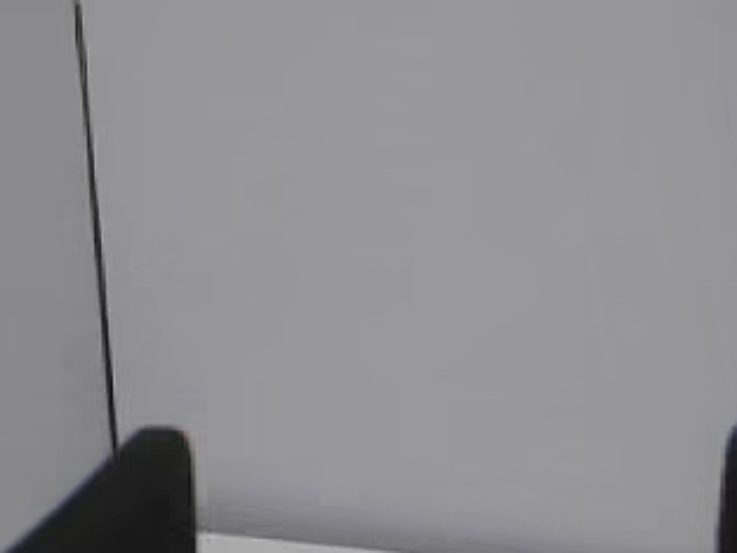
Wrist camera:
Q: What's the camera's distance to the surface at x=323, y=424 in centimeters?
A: 55.6
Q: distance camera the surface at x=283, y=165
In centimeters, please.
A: 50.0
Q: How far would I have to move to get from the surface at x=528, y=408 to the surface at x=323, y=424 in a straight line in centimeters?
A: 9.7
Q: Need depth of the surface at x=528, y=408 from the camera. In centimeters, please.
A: 53.1
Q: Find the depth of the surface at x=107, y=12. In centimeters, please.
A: 48.4
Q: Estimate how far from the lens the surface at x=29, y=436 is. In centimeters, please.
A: 56.2
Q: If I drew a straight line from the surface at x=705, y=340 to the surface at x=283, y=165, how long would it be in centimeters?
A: 19.7
